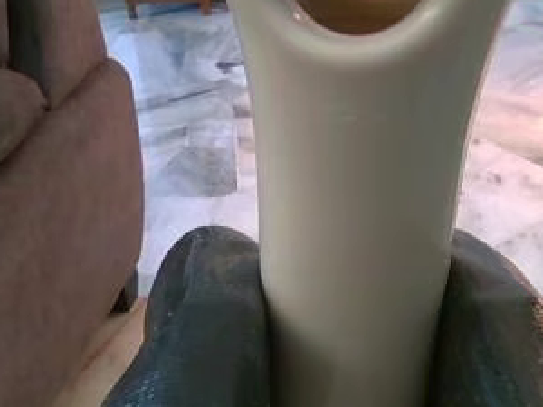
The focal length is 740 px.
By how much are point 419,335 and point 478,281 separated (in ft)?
0.033

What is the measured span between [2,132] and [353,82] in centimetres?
87.3

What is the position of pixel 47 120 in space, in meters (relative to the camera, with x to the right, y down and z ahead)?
(-0.288, -0.107, 0.964)

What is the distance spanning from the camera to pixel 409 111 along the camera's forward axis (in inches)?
2.49

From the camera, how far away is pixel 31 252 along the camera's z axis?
0.911 m

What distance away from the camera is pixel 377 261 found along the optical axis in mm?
70

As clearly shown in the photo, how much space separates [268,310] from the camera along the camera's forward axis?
81mm

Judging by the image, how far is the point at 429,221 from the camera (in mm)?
71

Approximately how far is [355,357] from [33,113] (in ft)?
3.004

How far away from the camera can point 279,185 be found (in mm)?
73

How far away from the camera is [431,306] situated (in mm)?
77

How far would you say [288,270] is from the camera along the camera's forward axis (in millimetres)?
76

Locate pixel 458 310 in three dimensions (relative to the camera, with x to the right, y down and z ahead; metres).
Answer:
(0.020, 0.011, 0.078)

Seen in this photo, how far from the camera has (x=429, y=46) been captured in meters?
0.060

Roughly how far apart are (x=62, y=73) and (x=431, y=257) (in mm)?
993

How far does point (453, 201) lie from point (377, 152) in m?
0.013

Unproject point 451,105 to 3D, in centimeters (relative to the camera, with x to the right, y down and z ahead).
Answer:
(1.6, -0.9, 6.5)
